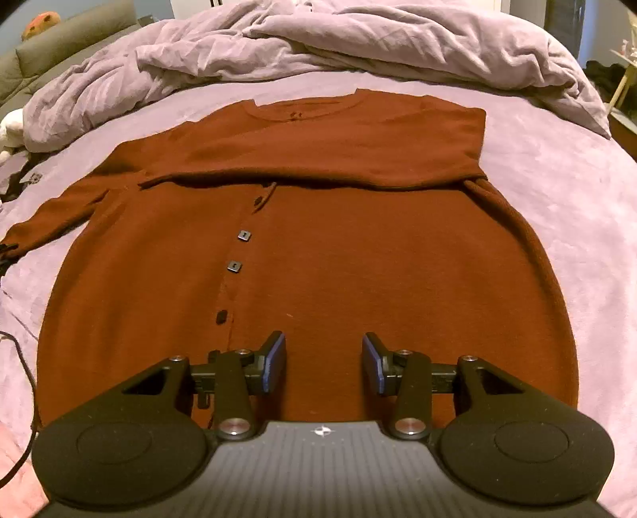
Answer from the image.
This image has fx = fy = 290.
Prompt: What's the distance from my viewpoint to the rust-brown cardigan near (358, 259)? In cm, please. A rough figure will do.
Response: 21

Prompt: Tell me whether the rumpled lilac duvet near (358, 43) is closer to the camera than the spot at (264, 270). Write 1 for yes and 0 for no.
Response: 0

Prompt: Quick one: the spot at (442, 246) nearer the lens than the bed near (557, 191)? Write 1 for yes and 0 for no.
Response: 1

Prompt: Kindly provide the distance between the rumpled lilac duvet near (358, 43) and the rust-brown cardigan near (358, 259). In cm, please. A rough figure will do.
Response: 50

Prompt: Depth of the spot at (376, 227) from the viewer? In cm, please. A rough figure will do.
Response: 23

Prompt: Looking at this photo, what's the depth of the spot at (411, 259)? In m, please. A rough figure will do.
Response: 0.20

